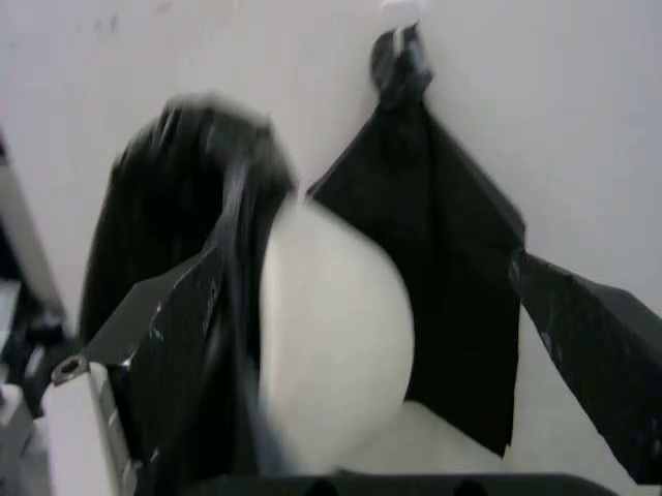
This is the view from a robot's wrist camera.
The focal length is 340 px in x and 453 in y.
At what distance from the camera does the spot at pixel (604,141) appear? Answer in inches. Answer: 14.5
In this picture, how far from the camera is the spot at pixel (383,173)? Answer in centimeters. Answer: 42.7
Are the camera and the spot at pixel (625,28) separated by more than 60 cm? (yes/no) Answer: no
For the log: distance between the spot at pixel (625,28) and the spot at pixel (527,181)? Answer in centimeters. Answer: 13.9
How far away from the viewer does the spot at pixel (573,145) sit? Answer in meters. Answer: 0.379
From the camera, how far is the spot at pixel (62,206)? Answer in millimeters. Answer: 656
